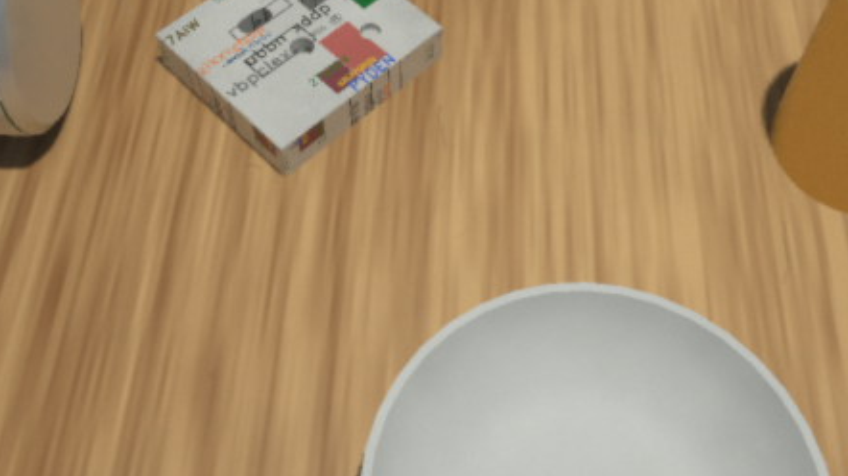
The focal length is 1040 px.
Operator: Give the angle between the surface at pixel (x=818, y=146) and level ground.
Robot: 89°
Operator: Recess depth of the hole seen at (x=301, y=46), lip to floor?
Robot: 1.0cm
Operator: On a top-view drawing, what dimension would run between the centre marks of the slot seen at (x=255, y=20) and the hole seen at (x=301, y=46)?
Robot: 2.4cm
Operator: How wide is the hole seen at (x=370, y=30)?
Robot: 0.8cm
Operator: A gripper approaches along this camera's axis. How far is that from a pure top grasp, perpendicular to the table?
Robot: 29°
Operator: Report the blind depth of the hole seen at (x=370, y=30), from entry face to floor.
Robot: 0.4cm
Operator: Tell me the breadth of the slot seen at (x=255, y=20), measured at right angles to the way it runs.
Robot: 0.8cm
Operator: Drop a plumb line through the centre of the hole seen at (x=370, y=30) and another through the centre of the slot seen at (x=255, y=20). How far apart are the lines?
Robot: 4.7cm
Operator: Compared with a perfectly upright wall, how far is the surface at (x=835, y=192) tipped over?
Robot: 1°
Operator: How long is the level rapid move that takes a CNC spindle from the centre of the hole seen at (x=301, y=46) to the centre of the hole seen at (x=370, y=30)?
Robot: 2.8cm
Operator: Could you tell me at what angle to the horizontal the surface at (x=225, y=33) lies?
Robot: 0°
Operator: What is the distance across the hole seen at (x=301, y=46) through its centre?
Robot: 1.0cm
